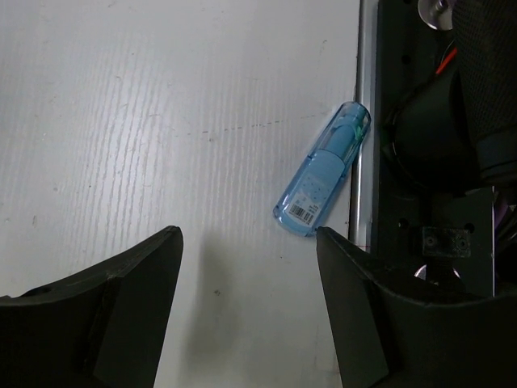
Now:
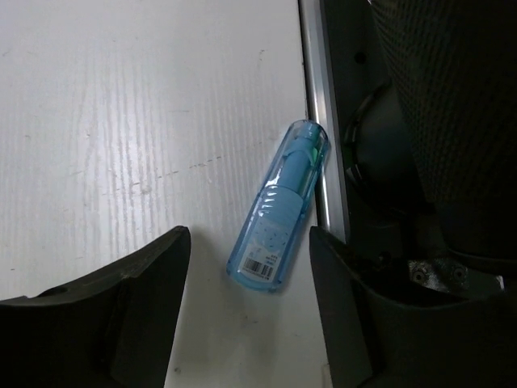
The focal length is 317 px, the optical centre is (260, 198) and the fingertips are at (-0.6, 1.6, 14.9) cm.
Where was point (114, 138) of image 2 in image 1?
[191, 92]
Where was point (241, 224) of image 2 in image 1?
[289, 178]
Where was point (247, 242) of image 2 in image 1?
[296, 191]
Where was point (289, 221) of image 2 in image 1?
[332, 180]
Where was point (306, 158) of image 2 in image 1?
[352, 132]
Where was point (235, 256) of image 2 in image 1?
[282, 202]
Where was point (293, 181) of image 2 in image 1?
[339, 148]
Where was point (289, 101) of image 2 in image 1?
[341, 86]
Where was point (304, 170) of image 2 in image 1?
[349, 142]
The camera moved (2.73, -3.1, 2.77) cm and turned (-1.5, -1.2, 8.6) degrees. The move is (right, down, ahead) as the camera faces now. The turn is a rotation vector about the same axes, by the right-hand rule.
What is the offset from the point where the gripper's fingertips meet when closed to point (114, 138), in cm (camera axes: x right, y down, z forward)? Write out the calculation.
Match in image 1: (191, 92)
Lens distortion: small
With the camera's turn undone = (191, 92) rotated by (1.5, 1.2, -8.6) degrees = (182, 94)
Shift in x = 182 - 114 = 68 px
Pixels from centre = 182 - 260 = -78 px
Depth = (focal length * move right - pixels from centre * move ahead) / shift = (317 * 2.73 - (-78) * 2.77) / 68 = (865.41 - (-216.06)) / 68 = 1081.47 / 68 = 15.9 cm
Right of the camera = (x - centre x) * depth / focal length = (114 - 260) * 15.9 / 317 = -7.3 cm
Down from the camera = (y - centre y) * depth / focal length = (138 - 198) * 15.9 / 317 = -3.0 cm
Offset = (right, down, depth) - fingertips = (-7.3, -3.0, 15.9) - (-0.6, 1.6, 14.9) = (-6.7, -4.6, 1.0) cm
Is that point where the fingertips would close? no
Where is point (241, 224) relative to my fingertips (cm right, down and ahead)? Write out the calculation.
Match in image 1: (289, 178)
Lens distortion: small
With the camera's turn undone = (289, 178) rotated by (1.5, 1.2, -8.6) degrees = (292, 165)
Shift in y = 165 - 224 = -59 px
Pixels from centre = 165 - 198 = -33 px
Depth = (focal length * move down - pixels from centre * move ahead) / shift = (317 * (-3.1) - (-33) * 2.77) / (-59) = (-982.7 - (-91.41)) / (-59) = -891.29 / (-59) = 15.1 cm
Right of the camera = (x - centre x) * depth / focal length = (241 - 260) * 15.1 / 317 = -0.9 cm
Down from the camera = (y - centre y) * depth / focal length = (224 - 198) * 15.1 / 317 = 1.2 cm
Offset = (right, down, depth) - fingertips = (-0.9, 1.2, 15.1) - (-0.6, 1.6, 14.9) = (-0.3, -0.4, 0.2) cm
Is that point where the fingertips would close? yes
